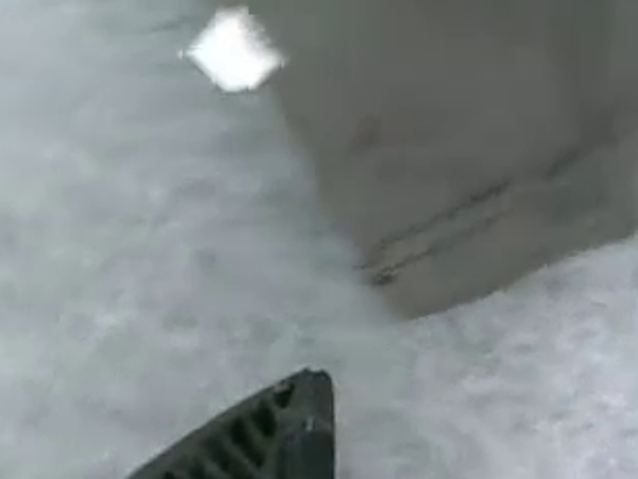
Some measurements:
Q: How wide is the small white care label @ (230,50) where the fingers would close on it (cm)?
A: roughly 1.8 centimeters
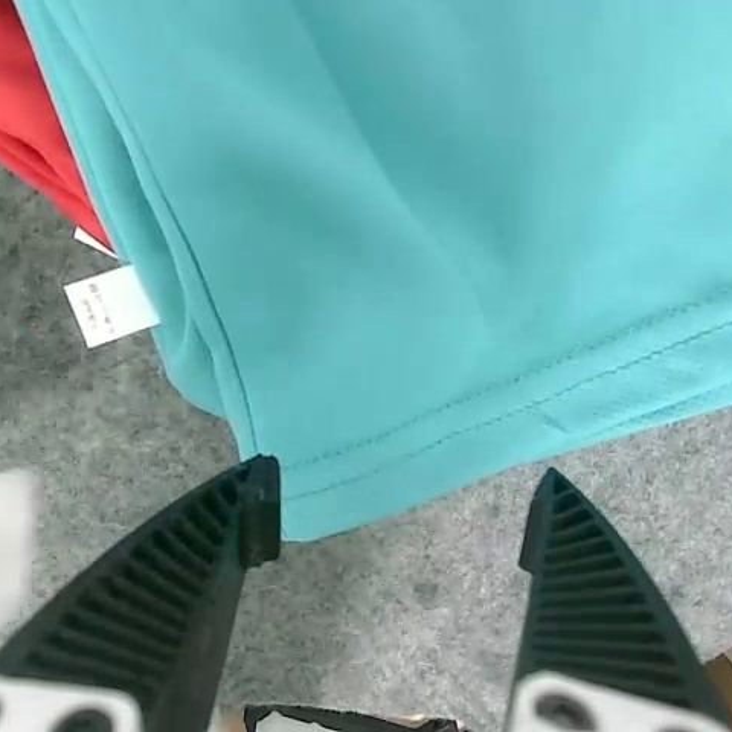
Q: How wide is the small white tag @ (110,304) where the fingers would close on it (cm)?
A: roughly 1.5 centimeters
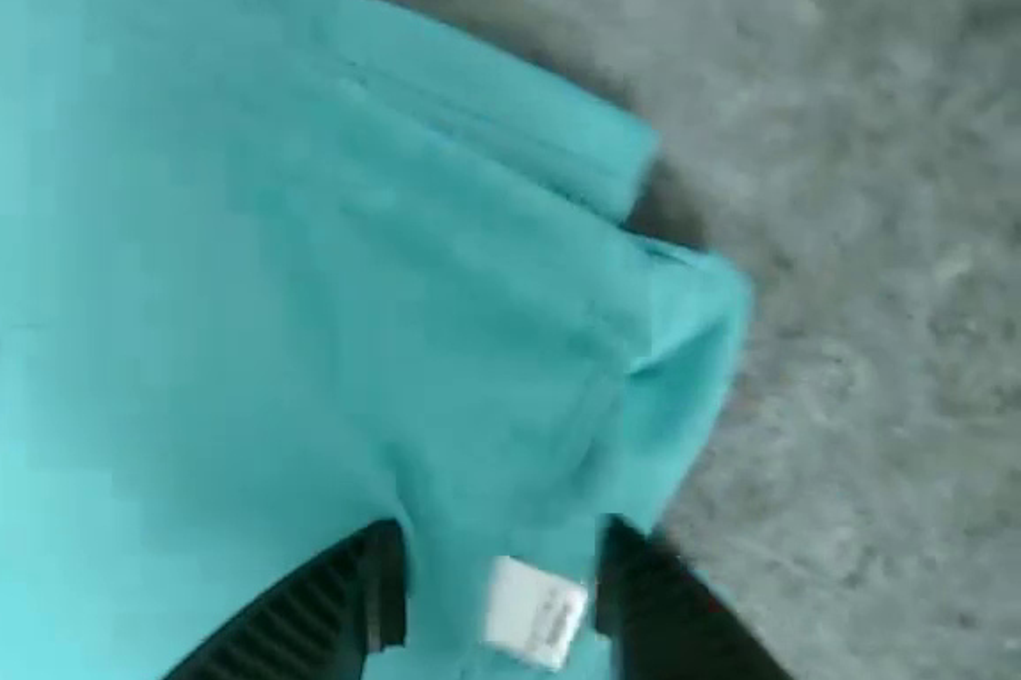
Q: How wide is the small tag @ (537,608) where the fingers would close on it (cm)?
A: roughly 1.6 centimeters
